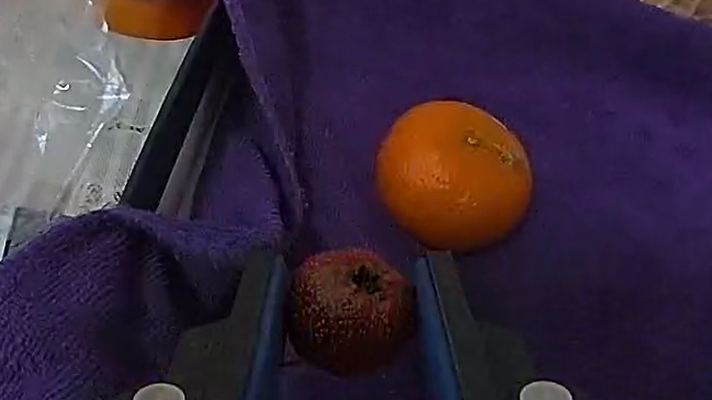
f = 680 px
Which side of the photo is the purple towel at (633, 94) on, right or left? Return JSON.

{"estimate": "right"}

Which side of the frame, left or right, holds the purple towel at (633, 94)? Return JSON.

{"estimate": "right"}

